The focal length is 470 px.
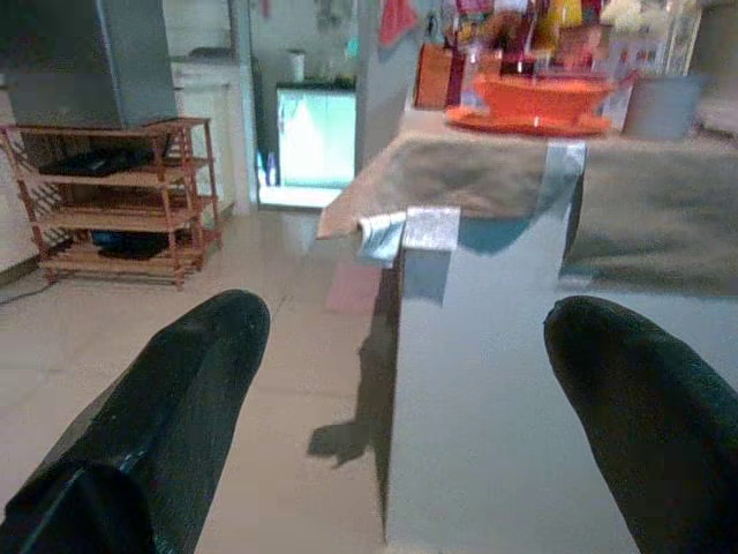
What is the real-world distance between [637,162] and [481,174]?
187 millimetres

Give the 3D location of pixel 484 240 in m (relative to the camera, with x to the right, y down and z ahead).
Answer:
(0.153, -0.050, 0.644)

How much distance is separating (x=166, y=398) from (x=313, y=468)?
44.27 inches

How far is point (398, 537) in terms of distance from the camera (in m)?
0.928

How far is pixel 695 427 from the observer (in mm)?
62

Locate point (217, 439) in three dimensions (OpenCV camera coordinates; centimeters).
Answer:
(-2.7, 2.7, 8.0)

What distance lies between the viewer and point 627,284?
65.0cm

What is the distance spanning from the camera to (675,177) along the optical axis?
571 millimetres

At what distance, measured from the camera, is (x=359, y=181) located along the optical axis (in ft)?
1.914

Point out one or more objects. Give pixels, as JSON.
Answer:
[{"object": "wooden rack", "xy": [110, 196]}]

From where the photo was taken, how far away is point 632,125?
2.082 feet

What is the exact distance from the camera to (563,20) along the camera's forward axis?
897 mm

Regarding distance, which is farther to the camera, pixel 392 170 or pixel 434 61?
pixel 434 61

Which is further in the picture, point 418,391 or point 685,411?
point 418,391

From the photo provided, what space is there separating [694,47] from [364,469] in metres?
1.124

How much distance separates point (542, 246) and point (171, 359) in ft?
2.066

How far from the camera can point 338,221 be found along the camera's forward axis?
58.0 centimetres

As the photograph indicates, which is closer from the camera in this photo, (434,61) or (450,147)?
(450,147)
